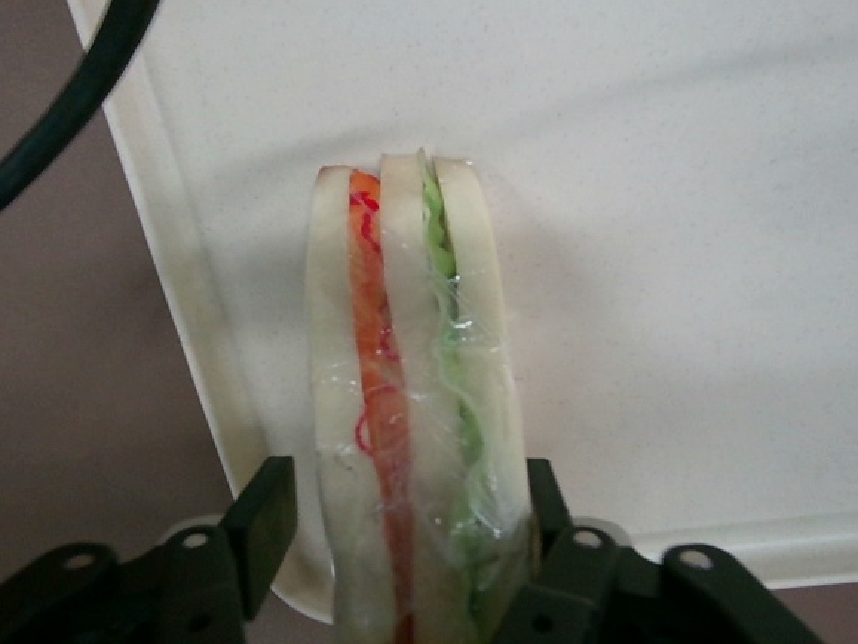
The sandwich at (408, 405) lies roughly 4.5 centimetres from the fingertips.
